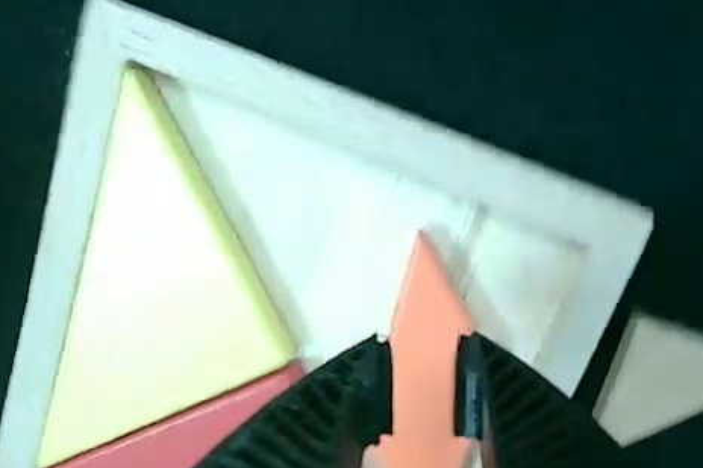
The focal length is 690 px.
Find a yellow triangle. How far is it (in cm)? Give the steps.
Location: (161, 280)
Edge pixels: (80, 267), (275, 311)
Size in the image = sqrt((275 - 80)^2 + (311 - 267)^2) = 200 px
Actual size ≈ 4.2 cm
Distance from the camera = focal length * actual size / size in the image = 690 * 4.2 / 200 = 14.5 cm
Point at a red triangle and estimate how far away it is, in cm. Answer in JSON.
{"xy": [161, 462], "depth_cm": 15.9}
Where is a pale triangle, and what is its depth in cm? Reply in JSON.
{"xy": [688, 371], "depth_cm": 14.8}
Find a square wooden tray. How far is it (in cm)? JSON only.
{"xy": [91, 38], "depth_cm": 13.6}
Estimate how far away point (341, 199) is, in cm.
14.8
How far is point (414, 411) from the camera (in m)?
0.157
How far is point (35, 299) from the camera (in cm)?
15.1
